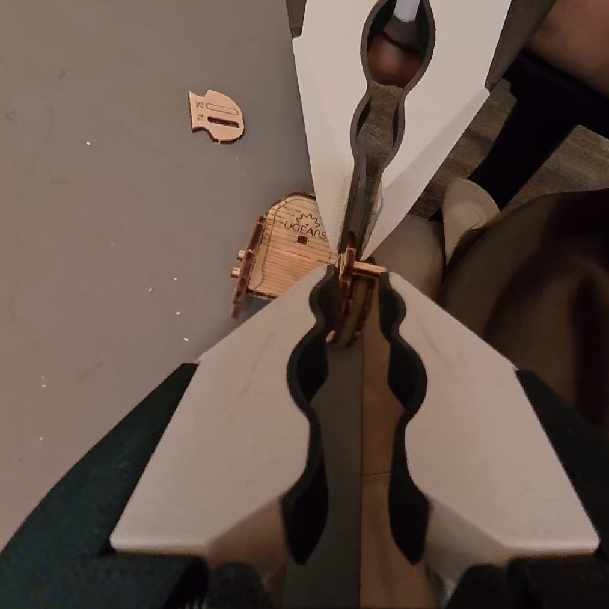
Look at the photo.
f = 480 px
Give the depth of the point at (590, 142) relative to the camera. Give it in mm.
Its depth is about 1761mm.
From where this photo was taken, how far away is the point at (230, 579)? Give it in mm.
Maybe 60mm.
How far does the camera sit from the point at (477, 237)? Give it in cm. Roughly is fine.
That's 29cm.
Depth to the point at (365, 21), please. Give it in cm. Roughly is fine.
About 15cm.
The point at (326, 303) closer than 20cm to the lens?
yes
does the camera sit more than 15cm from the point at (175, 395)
no
